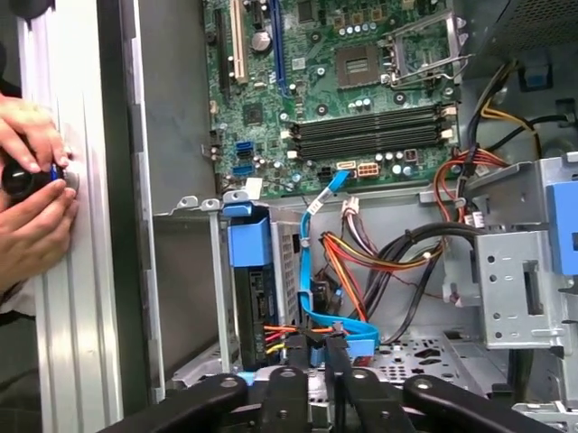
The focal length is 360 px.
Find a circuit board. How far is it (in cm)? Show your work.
Location: (310, 76)
Opposite edges: (211, 99), (455, 95)
Span in pixels = sqrt((455 - 211)^2 + (99 - 95)^2) = 244 px
True span: about 24.4 cm
Distance = focal length * true span / span in pixels = 360 * 24.4 / 244 = 36.0 cm
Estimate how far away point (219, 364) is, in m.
0.263
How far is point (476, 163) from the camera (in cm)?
28.7
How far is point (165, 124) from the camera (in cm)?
30.4
